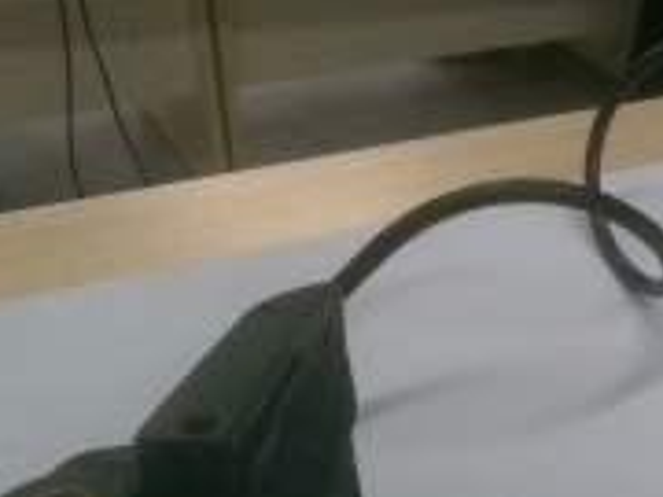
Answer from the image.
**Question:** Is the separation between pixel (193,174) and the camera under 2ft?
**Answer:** No

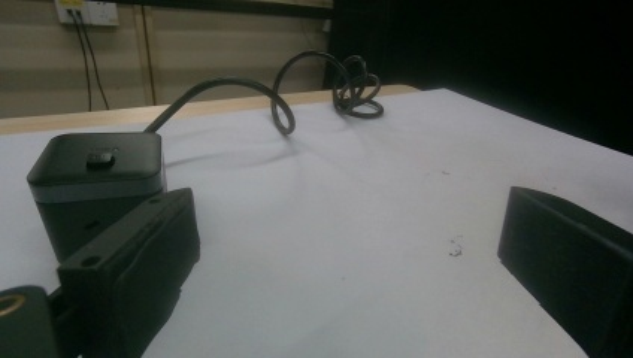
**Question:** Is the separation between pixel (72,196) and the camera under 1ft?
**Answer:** Yes

